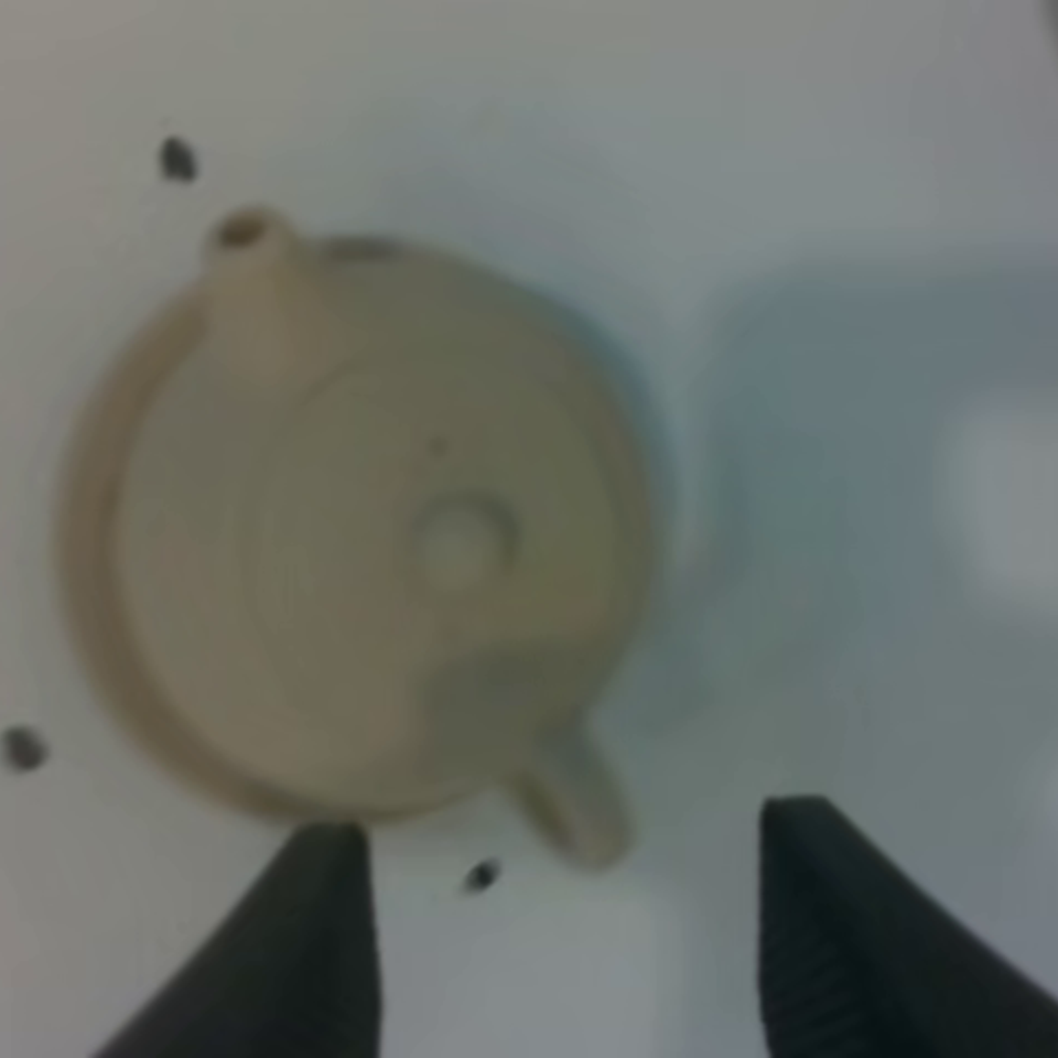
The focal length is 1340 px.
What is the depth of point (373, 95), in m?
0.258
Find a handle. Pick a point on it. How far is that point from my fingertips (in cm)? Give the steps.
Where the fingertips would meet: at (541, 864), depth ≈ 12.0 cm
Handle: at (569, 792), depth ≈ 27.8 cm
Forward = object depth - fingertip depth = 27.8 - 12.0 = 15.8 cm
Right of the fingertips ≈ 0.9 cm
Down from the fingertips ≈ 2.4 cm
Total distance = √(forward² + right² + down²) = √(15.8² + 0.9² + 2.4²) = 16.0 cm
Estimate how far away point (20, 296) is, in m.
0.239
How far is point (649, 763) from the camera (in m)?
0.284
